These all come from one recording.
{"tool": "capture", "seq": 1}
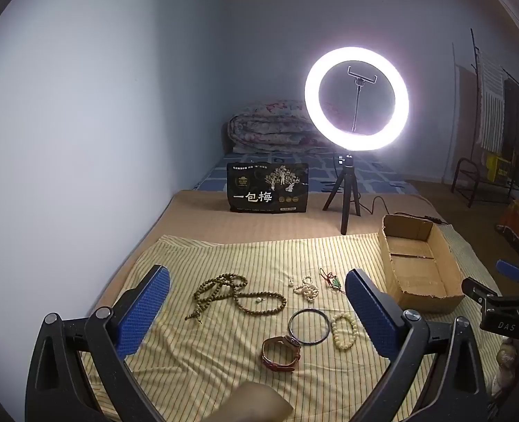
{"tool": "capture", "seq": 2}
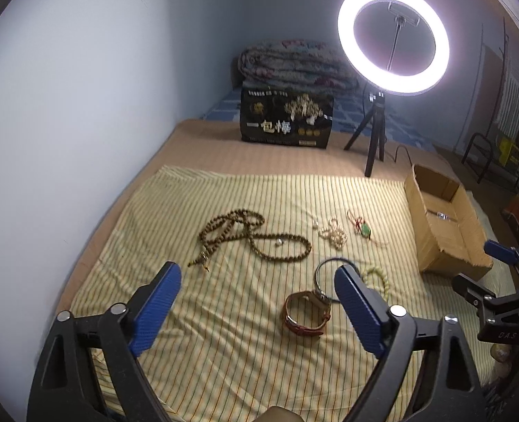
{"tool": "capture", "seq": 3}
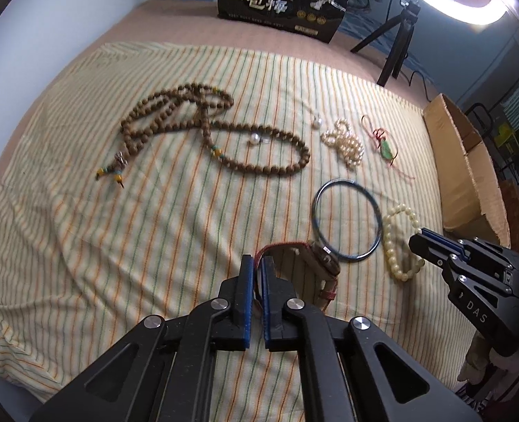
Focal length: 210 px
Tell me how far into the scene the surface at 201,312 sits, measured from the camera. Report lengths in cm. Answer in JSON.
{"result_cm": 7.2}
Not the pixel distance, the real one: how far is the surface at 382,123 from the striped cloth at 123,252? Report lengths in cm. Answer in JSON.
{"result_cm": 31.1}
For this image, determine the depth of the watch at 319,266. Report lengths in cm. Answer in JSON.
{"result_cm": 13.6}
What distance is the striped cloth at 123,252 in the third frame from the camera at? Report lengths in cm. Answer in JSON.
{"result_cm": 12.2}
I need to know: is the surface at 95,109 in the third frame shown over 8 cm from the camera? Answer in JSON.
{"result": true}
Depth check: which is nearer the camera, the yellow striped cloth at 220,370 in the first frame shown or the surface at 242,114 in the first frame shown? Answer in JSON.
{"result": "yellow striped cloth at 220,370 in the first frame shown"}
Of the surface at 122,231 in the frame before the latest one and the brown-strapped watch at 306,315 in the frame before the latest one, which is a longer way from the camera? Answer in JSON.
{"result": "surface at 122,231 in the frame before the latest one"}
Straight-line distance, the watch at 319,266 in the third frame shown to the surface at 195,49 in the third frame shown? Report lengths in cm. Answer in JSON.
{"result_cm": 28.7}
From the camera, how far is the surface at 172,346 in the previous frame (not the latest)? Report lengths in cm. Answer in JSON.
{"result_cm": 20.3}
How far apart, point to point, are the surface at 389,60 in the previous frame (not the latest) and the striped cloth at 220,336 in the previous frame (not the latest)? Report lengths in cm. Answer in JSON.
{"result_cm": 58.1}
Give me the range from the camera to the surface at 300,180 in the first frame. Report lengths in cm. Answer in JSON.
{"result_cm": 59.9}
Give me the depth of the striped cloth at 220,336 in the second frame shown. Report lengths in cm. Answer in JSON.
{"result_cm": 21.9}
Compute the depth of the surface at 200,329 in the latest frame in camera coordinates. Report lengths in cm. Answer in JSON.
{"result_cm": 6.2}
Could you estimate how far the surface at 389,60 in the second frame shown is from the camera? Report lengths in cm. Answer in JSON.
{"result_cm": 30.9}
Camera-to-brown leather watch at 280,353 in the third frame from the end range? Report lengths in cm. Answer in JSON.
{"result_cm": 27.3}
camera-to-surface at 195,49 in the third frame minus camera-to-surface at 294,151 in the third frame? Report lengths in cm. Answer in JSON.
{"result_cm": 3.0}
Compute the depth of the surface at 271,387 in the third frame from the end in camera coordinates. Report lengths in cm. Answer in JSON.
{"result_cm": 22.4}
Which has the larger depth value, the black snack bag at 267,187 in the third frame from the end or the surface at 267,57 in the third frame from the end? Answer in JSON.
{"result": "surface at 267,57 in the third frame from the end"}
